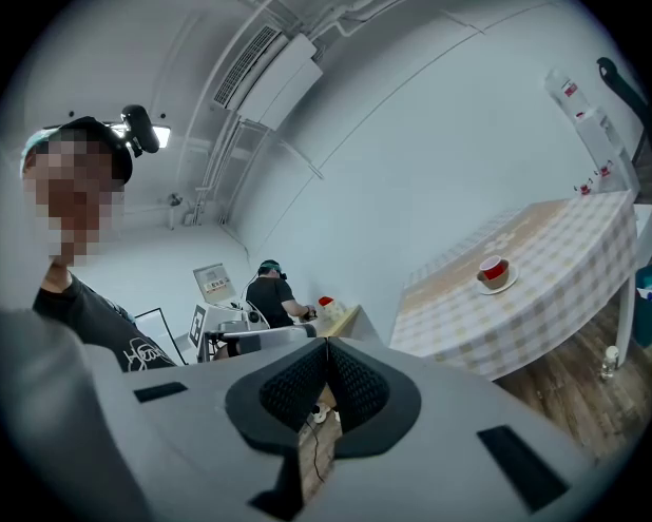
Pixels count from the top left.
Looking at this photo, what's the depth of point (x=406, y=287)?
1.024 metres
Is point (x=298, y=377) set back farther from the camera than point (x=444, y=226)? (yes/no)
no
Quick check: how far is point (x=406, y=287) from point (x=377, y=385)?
1.107 metres
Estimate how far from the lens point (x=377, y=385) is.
0.063 metres
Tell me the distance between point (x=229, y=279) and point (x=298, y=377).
2.546 metres
